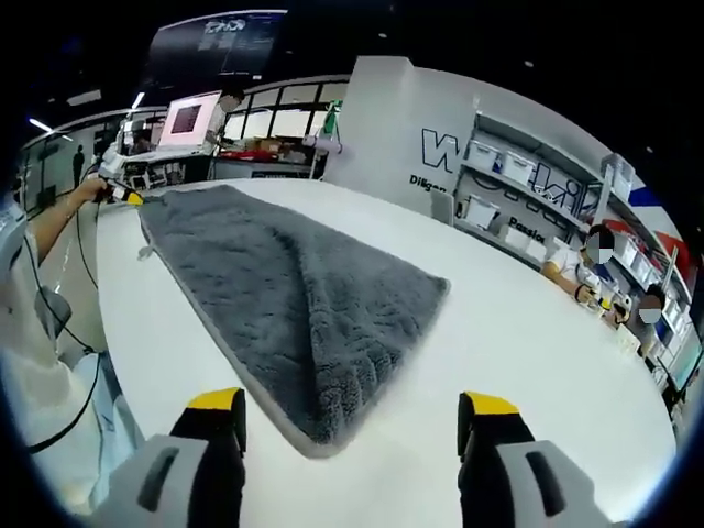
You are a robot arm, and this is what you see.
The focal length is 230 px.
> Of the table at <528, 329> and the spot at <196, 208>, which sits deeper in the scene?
It's the spot at <196, 208>.
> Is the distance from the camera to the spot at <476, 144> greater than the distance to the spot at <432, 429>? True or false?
True
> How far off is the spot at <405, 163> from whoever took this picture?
Close to 97.7in.
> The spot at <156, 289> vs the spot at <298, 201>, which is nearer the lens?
It looks like the spot at <156, 289> is nearer.
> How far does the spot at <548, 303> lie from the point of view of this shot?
I'd estimate 19.7in.
